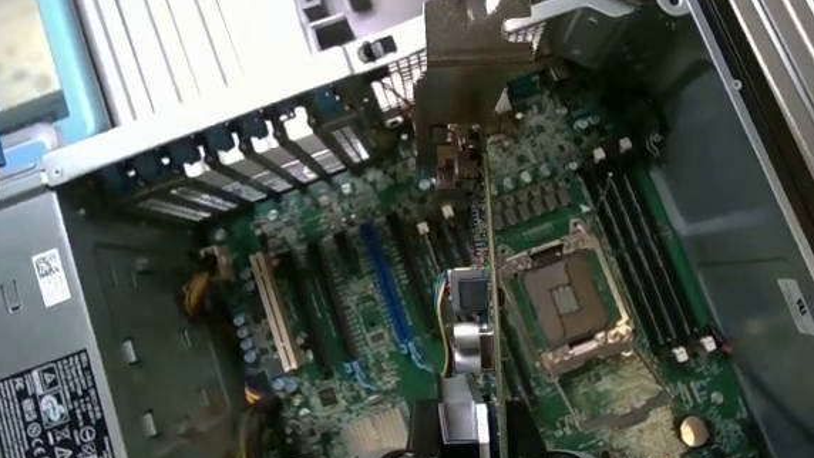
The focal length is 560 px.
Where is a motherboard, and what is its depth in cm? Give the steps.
Pixel: (333, 269)
Opposite edges: (248, 399), (682, 256)
Apparent size = √((682 - 248)² + (399 - 256)²) = 457 px
Physical size ≈ 31.3 cm
Distance = focal length · physical size / apparent size = 560 · 31.3 / 457 = 38.4 cm
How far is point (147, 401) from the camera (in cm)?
28.6
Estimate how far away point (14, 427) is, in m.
0.257
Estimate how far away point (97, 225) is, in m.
0.297
